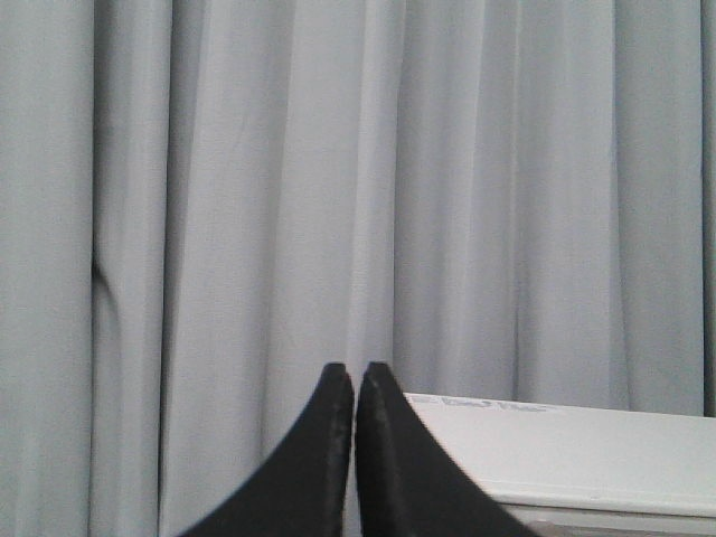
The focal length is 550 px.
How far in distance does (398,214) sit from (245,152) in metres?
0.19

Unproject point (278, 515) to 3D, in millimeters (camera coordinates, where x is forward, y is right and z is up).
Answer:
(63, -9, -31)

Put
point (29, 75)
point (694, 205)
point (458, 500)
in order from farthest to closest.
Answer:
point (694, 205) > point (29, 75) > point (458, 500)

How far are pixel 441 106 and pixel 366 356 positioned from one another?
30.8 centimetres

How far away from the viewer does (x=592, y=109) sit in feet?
2.10

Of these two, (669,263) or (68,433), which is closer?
(68,433)

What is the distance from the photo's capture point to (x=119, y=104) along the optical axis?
61.6cm

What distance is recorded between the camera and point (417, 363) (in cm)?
66.4

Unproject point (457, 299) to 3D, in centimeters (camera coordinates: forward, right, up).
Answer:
(64.2, 11.5, -6.2)

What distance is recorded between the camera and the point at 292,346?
628 mm

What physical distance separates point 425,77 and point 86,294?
457 millimetres

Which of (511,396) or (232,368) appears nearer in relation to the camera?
(232,368)

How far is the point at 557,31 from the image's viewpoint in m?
0.65

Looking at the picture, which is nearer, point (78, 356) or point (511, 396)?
point (78, 356)

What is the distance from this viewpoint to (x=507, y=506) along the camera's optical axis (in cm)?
33.0

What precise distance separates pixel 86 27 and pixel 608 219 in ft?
2.02

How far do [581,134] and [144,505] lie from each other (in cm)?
63.8

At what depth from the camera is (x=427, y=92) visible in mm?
662

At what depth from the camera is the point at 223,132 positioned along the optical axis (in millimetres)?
610

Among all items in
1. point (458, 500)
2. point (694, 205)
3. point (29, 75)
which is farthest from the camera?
point (694, 205)

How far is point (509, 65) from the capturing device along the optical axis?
670 mm

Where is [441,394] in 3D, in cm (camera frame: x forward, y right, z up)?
(64.7, 9.7, -17.3)

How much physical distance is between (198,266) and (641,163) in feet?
1.72
